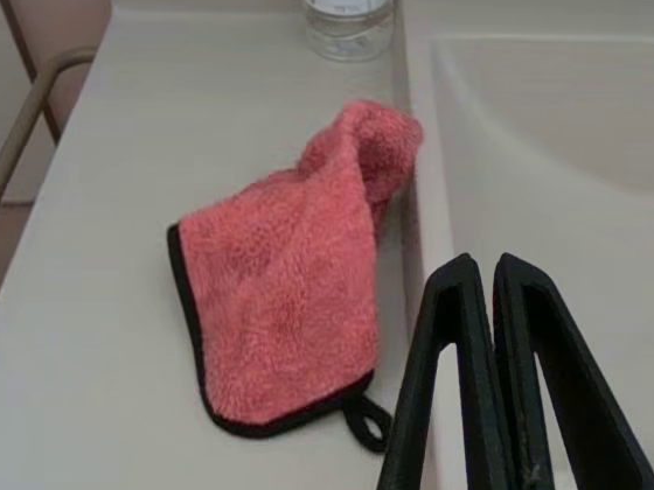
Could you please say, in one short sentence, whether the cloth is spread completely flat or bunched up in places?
The cloth is bunched up at its upper end.
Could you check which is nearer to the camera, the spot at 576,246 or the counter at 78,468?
Of the spot at 576,246 and the counter at 78,468, the one in front from the camera's view is the counter at 78,468.
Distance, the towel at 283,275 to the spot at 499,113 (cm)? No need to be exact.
The real-world distance between the towel at 283,275 and the spot at 499,113 is approximately 26 cm.
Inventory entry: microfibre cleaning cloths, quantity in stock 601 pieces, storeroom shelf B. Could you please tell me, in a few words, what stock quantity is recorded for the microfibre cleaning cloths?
601 pieces
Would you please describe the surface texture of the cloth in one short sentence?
The cloth has a soft, fluffy pile.
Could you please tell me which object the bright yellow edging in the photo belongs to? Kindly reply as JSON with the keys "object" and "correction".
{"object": "cloth", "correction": "The edging on the cloth is black, not bright yellow."}
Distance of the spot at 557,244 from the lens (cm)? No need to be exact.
The camera sees the spot at 557,244 at a depth of 51 cm.
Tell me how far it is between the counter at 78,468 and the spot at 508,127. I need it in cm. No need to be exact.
Going straight from the counter at 78,468 to the spot at 508,127 covers 36 cm.
